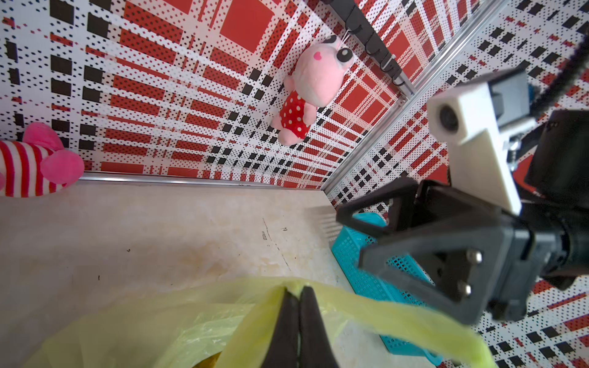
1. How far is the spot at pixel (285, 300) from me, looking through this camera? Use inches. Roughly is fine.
approx. 3 inches
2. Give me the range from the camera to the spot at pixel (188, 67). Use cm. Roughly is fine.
approx. 35 centimeters
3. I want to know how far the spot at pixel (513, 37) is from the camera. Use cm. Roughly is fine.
approx. 54 centimeters
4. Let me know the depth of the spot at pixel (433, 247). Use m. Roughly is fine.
approx. 0.12 meters
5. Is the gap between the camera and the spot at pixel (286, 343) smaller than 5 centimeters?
no
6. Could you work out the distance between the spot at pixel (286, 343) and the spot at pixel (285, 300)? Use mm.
approx. 20 millimeters
